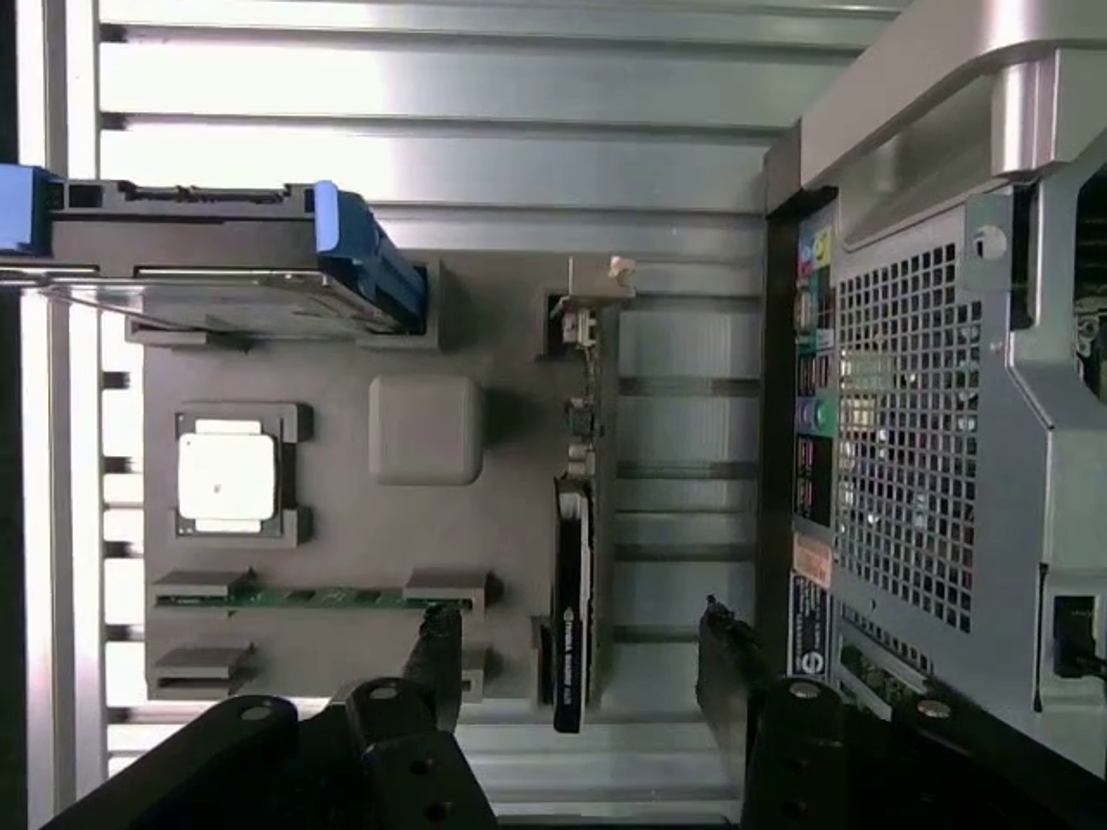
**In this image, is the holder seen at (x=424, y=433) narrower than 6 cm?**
yes

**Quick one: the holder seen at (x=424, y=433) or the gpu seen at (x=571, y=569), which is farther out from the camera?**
It would be the gpu.

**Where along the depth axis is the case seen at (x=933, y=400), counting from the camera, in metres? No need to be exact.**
It's about 0.20 m away.

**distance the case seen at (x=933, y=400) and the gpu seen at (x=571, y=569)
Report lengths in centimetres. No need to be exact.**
Looks like 13 cm.

